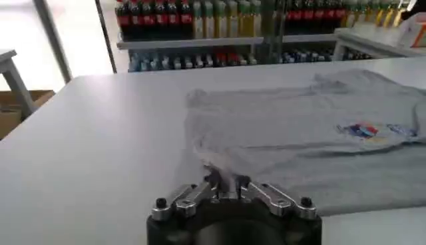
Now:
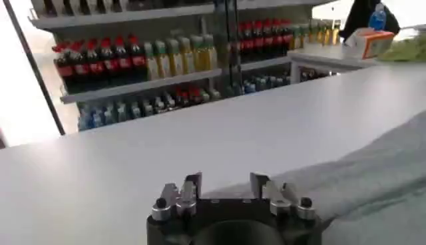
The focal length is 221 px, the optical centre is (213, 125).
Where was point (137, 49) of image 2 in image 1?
[186, 7]
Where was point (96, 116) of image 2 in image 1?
[143, 64]
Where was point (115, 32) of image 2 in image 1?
out of view
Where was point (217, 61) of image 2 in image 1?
[261, 29]
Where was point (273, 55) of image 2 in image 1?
[320, 30]
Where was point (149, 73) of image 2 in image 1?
[194, 32]
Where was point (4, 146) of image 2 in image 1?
[69, 79]
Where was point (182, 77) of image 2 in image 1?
[224, 40]
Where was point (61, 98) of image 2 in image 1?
[117, 44]
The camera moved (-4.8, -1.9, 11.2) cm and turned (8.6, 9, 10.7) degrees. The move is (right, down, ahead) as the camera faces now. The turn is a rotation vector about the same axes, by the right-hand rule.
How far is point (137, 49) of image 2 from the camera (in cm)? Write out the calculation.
Same point in image 1: (186, 7)
Lens distortion: small
With the camera's turn undone = (186, 7) rotated by (-8.6, -9, -10.7) degrees = (135, 53)
Parallax in y = 53 - 49 = 4 px, too small to triangulate
Depth by eye ≈ 118.2 cm
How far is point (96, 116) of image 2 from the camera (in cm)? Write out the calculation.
Same point in image 1: (143, 64)
Lens distortion: small
With the camera's turn undone = (143, 64) rotated by (-8.6, -9, -10.7) degrees = (97, 113)
Parallax in y = 113 - 116 = -3 px, too small to triangulate
Depth by eye ≈ 124.2 cm
